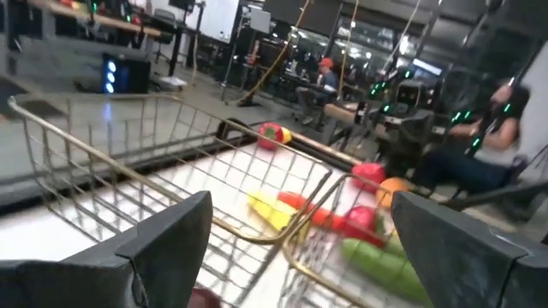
Q1. Find the distance between the spot at (x=113, y=36) and the camera. (Unit: feet)
A1. 11.3 feet.

Q2. Find the distance between the spot at (x=180, y=183) and the camera. (Unit: feet)
A2. 1.5 feet.

Q3. Quick one: the spot at (x=444, y=32) or the spot at (x=243, y=87), which is farther out from the camera?
A3. The spot at (x=243, y=87).

Q4. Estimate the distance between the camera and the spot at (x=145, y=16). (Unit: feet)
A4. 11.6 feet.

Q5. what is distance of the spot at (x=378, y=23) to the camera
(Unit: feet)
A5. 13.4 feet.

